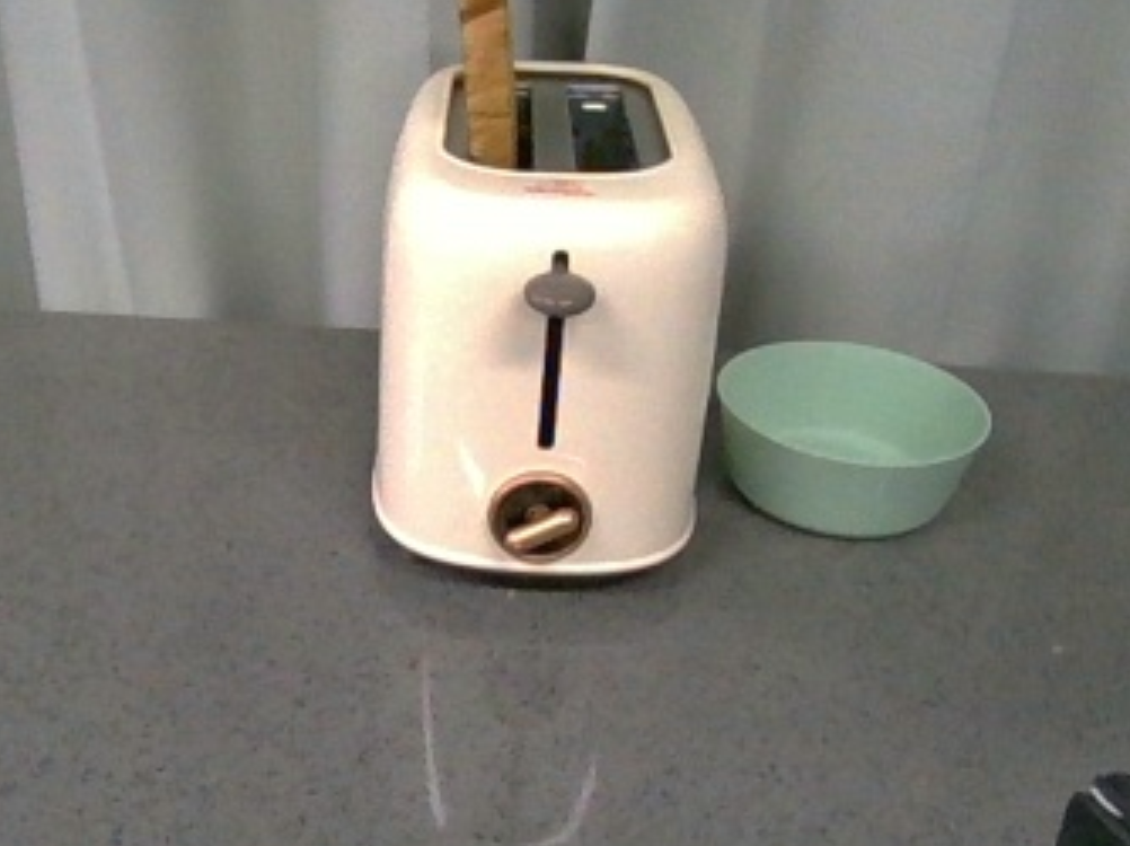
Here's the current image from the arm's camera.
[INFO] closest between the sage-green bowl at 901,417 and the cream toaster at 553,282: The cream toaster.
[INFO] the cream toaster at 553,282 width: 12.3cm.
